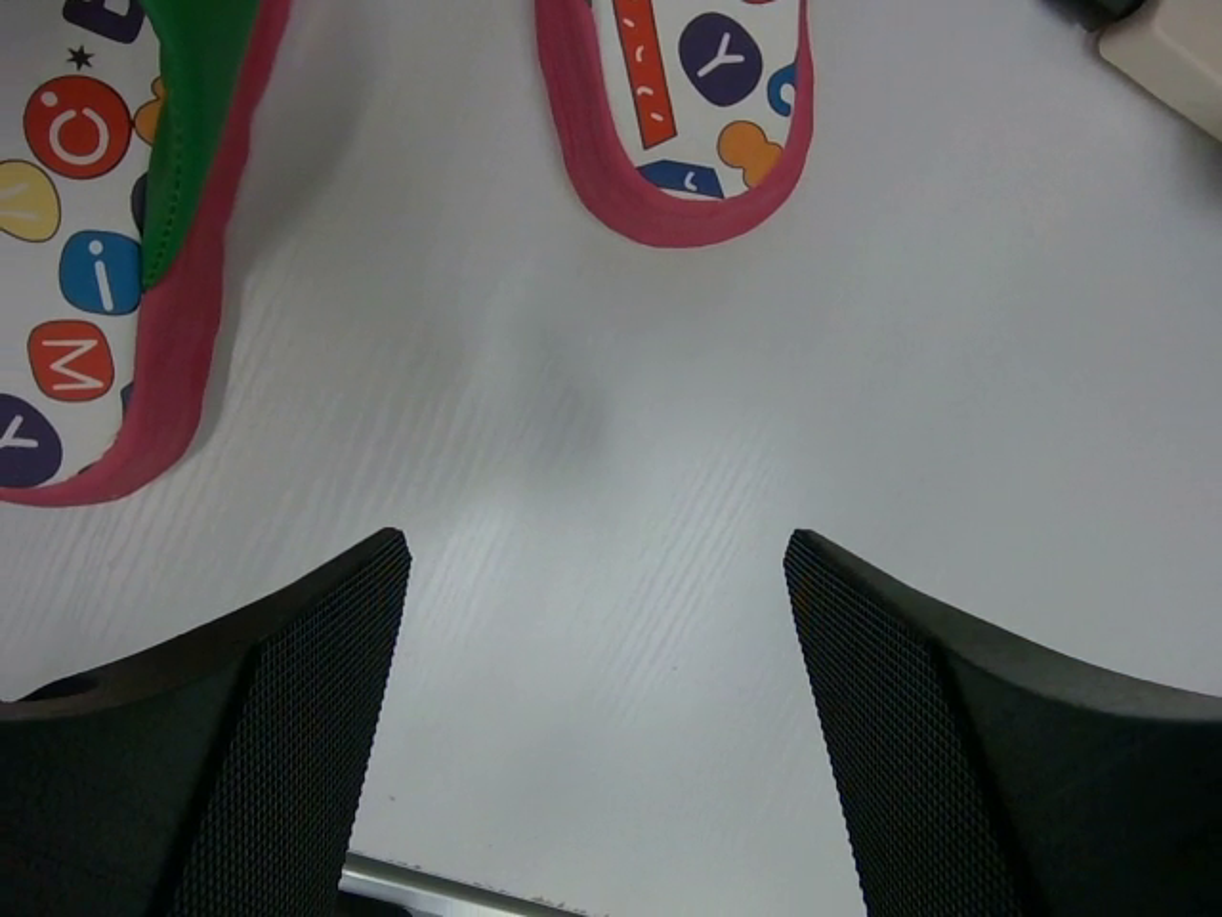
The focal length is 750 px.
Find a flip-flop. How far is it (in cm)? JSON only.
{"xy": [680, 96], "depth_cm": 21.9}
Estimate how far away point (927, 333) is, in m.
0.293
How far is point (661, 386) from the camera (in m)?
0.274
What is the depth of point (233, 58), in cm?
18.0
